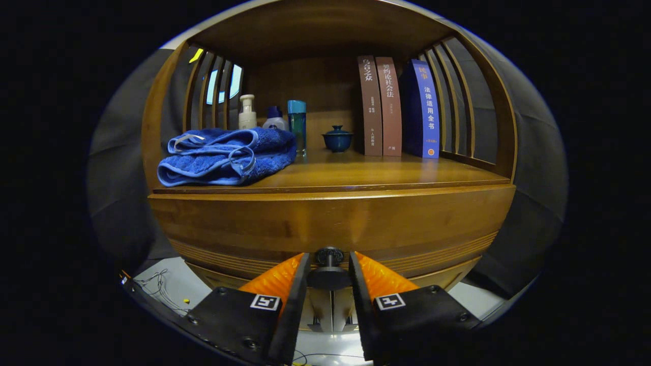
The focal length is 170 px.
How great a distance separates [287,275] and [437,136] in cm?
35.3

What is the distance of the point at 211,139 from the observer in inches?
7.62

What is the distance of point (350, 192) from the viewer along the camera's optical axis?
13.6cm

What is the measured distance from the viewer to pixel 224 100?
1.040 feet

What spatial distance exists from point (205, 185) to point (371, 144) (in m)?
0.292

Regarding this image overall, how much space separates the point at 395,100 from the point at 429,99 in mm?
75

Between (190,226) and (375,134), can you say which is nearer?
(190,226)

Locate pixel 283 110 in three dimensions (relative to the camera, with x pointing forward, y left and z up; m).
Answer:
(0.431, 0.135, 0.271)

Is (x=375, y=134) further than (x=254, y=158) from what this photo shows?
Yes

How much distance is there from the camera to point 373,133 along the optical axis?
302mm

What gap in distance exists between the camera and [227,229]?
136 mm

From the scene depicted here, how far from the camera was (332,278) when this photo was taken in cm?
11.1

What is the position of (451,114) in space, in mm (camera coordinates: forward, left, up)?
(241, -258, 183)

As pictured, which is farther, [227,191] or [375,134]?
[375,134]

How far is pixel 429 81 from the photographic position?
22.0 cm

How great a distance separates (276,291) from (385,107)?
35.6cm

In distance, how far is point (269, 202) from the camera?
128 mm

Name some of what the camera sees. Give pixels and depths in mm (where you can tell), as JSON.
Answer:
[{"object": "small white bottle", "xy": [274, 120], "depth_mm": 344}, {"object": "lidded blue cup", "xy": [336, 138], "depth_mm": 345}, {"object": "folded blue towel", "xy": [229, 154]}, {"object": "countertop", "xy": [386, 176], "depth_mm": 165}, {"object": "white pump bottle", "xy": [247, 111], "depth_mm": 325}, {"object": "tall teal bottle", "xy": [297, 124], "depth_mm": 331}]
